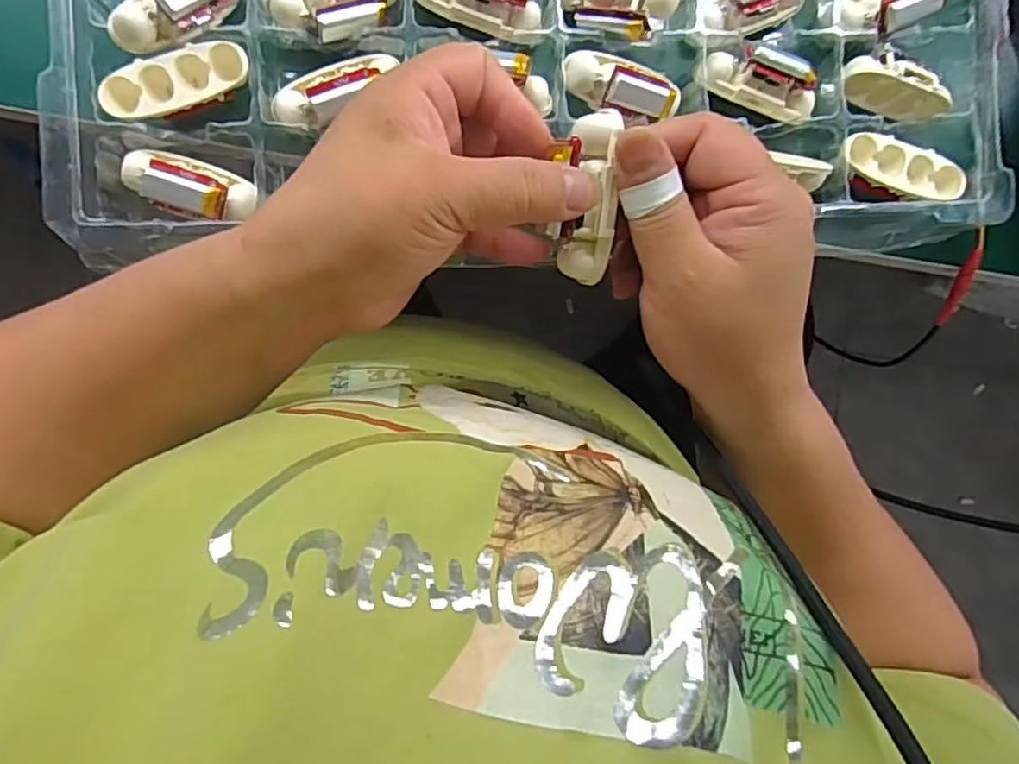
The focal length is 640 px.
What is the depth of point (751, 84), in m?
0.315
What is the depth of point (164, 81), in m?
0.288
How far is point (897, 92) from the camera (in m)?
0.324
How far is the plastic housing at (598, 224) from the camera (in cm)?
24.7
